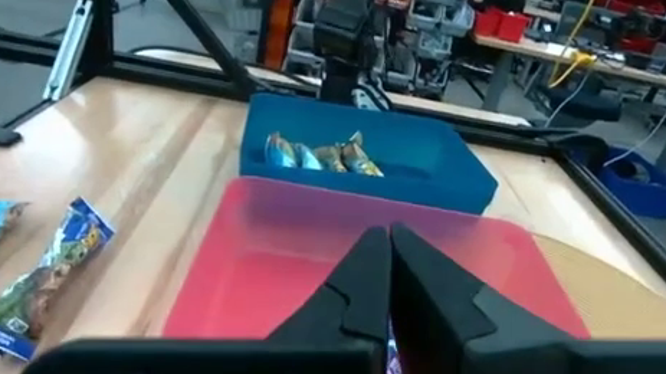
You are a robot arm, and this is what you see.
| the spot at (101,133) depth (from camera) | 52.6 cm |
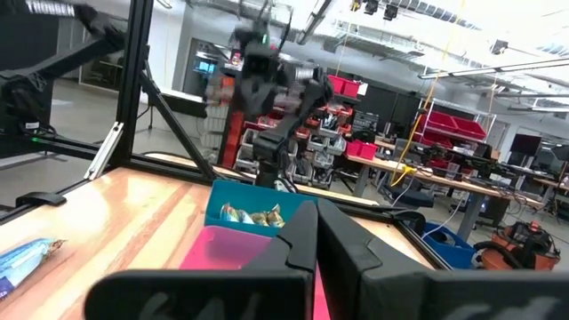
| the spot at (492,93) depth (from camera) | 441.6 cm |
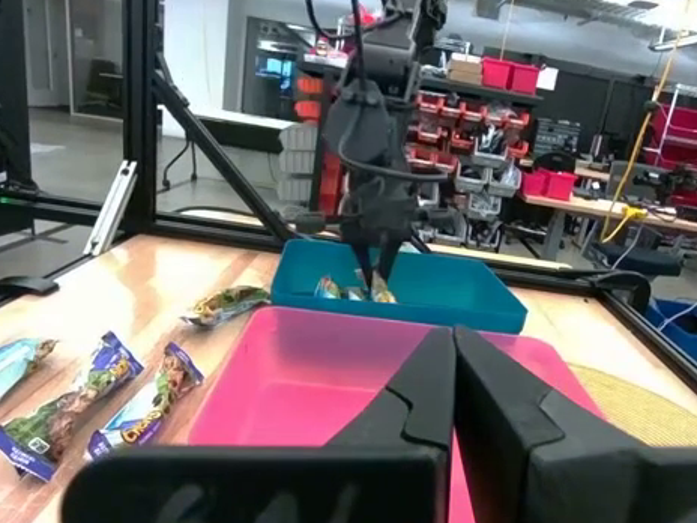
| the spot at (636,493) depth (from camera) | 3.4 cm |
